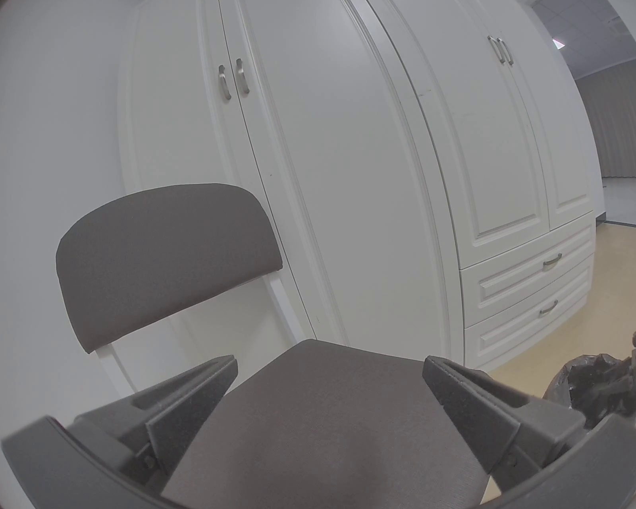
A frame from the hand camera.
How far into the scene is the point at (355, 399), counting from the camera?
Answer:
It's roughly 22.4cm from the lens.
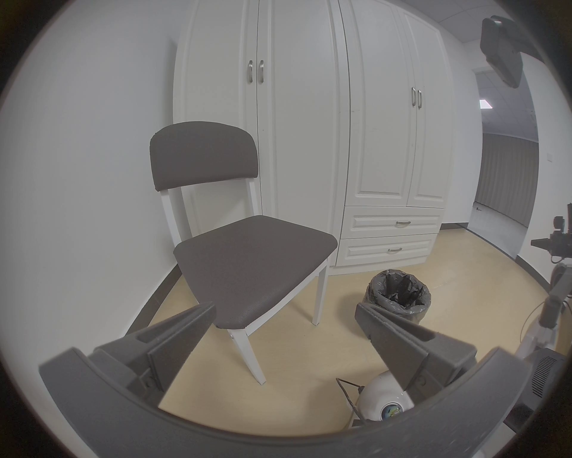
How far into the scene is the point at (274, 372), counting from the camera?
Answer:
It's roughly 43.0cm from the lens.
